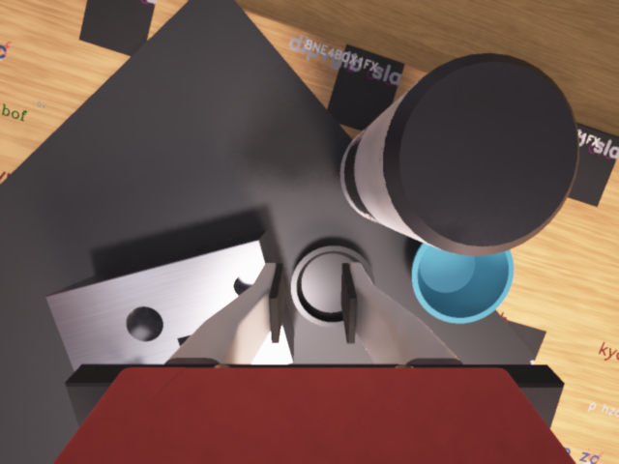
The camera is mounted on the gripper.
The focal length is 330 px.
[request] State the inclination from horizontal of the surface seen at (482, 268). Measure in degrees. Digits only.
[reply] 62
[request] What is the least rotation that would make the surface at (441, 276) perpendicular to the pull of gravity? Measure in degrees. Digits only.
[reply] 0
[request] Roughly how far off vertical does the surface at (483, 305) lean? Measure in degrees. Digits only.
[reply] 20
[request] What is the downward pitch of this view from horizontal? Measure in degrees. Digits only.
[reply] 82
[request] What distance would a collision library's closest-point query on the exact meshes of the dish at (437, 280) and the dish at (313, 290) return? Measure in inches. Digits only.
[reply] 1
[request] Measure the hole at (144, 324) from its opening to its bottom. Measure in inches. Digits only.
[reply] 1
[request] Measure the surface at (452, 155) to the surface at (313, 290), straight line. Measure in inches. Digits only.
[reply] 6
